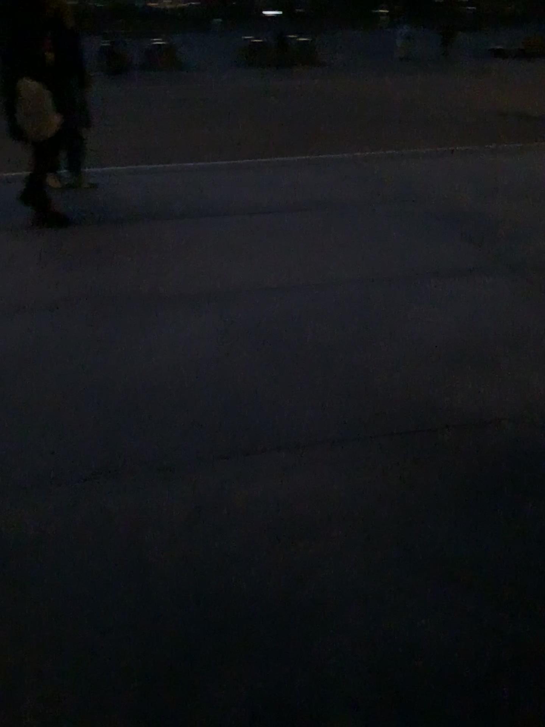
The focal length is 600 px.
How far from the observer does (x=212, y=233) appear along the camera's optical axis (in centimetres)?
420

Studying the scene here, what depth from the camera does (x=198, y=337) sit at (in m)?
2.88

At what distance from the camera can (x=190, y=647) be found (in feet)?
4.90

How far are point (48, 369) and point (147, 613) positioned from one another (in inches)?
54.8

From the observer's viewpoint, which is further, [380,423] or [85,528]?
[380,423]

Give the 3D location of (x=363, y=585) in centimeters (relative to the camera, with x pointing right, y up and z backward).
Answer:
(25, -63, -165)

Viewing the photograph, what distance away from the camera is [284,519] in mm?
1863

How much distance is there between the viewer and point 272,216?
4516mm

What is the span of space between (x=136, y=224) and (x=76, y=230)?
422 mm

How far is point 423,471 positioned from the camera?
2.06 metres

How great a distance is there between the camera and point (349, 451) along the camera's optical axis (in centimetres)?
215

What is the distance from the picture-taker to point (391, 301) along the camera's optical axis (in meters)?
3.22

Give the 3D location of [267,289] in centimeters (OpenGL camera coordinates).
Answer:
(-3, 37, -336)

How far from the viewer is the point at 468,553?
1.74 metres

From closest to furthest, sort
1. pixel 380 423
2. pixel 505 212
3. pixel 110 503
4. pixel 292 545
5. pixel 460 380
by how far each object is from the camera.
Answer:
pixel 292 545
pixel 110 503
pixel 380 423
pixel 460 380
pixel 505 212

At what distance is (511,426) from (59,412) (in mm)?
1730

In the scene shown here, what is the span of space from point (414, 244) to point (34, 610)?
10.4 ft

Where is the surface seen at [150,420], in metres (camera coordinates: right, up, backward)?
(-0.46, -0.25, -2.31)

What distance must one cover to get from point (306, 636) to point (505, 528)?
708mm

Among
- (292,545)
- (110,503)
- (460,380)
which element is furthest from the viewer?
(460,380)

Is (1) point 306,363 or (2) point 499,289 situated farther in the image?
(2) point 499,289

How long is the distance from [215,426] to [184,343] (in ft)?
2.20

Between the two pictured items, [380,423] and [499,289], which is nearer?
[380,423]
